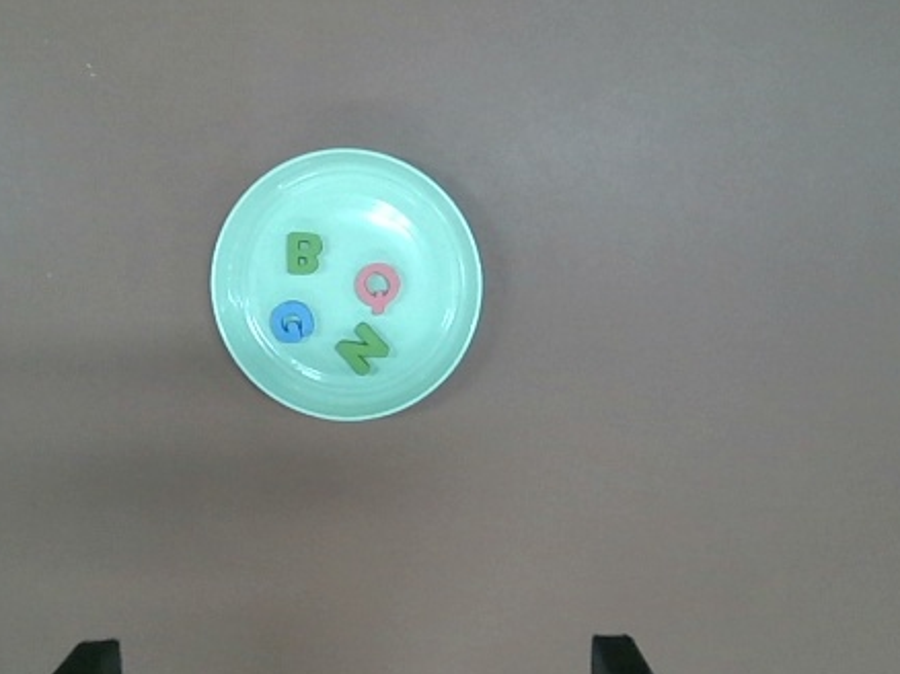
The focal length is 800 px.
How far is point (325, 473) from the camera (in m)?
0.63
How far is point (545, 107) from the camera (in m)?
0.58
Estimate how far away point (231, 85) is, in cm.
58.3
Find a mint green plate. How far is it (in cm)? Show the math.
Location: (348, 270)
Edge pixels: (212, 285), (481, 285)
Size in the image = 481 - 212 = 269 px
Real size: about 19.7 cm
Depth = focal length * real size / size in the image = 800 * 19.7 / 269 = 58.6 cm
